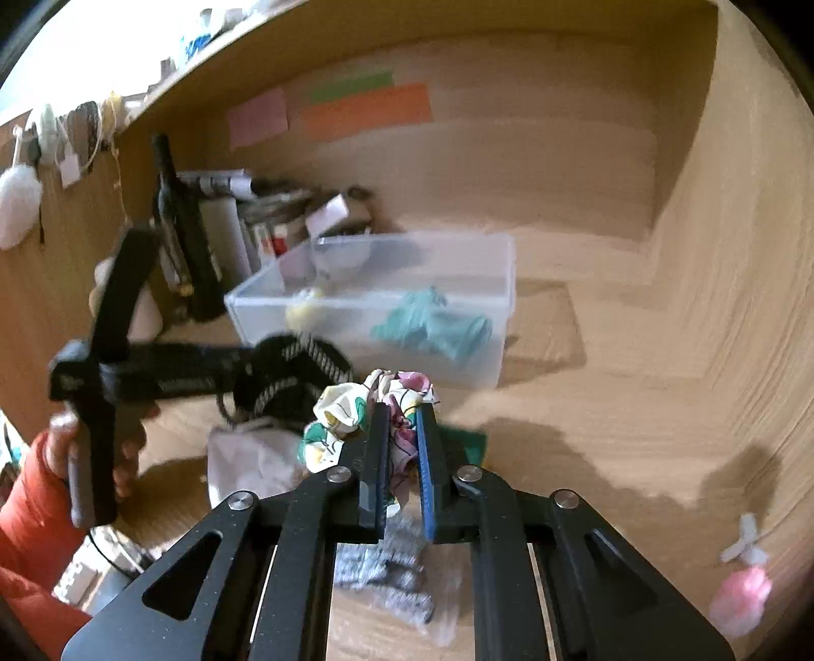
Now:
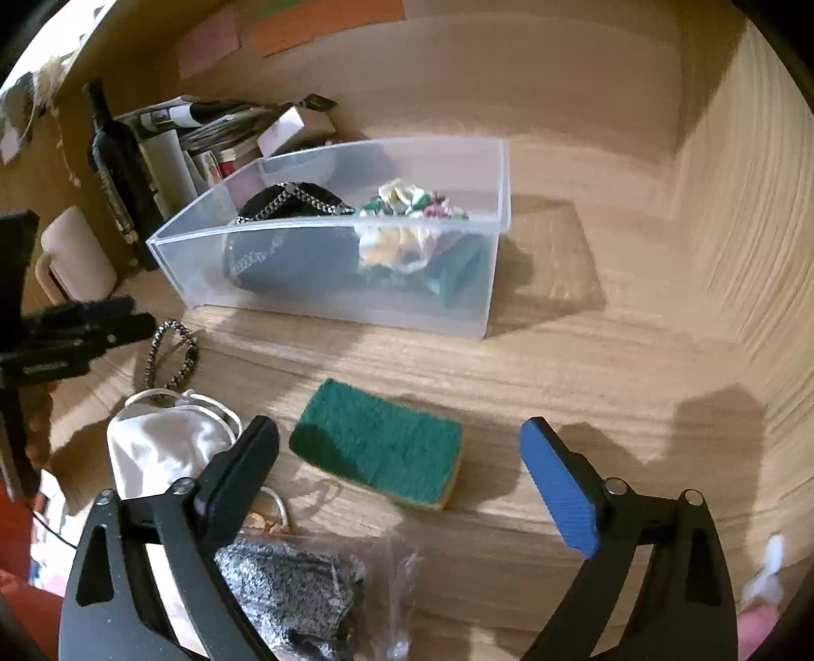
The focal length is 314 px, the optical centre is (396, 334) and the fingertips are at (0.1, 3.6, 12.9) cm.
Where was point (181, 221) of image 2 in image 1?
[254, 286]
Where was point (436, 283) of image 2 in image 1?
[453, 349]
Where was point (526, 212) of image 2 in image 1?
[528, 295]
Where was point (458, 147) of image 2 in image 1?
[474, 242]
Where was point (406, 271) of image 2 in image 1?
[430, 341]
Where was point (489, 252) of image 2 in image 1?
[499, 327]
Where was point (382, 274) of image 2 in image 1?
[412, 343]
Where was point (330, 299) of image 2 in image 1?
[370, 360]
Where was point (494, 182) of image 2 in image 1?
[503, 271]
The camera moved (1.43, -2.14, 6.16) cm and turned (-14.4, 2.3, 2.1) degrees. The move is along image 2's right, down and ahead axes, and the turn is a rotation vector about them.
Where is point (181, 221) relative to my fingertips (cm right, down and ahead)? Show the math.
In image 1: (254, 286)
Lens distortion: too large to triangulate
Estimated depth ≈ 20.7 cm
Right of the camera ≈ -18.3 cm
Down from the camera ≈ -9.6 cm
Offset = (right, down, depth) − fingertips = (-18.3, -9.6, 20.7) − (0.1, 3.6, 12.9) = (-18.4, -13.2, 7.8) cm
Between the fingers? no
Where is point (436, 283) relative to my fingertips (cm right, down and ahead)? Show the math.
In image 1: (453, 349)
Lens distortion: too large to triangulate
Estimated depth ≈ 15.0 cm
Right of the camera = (x − centre x) × depth ÷ focal length = (436 − 396) × 15.0 ÷ 314 = 1.9 cm
Down from the camera = (y − centre y) × depth ÷ focal length = (283 − 334) × 15.0 ÷ 314 = -2.4 cm
Offset = (right, down, depth) − fingertips = (1.9, -2.4, 15.0) − (0.1, 3.6, 12.9) = (1.8, -6.0, 2.1) cm
Between the fingers? no
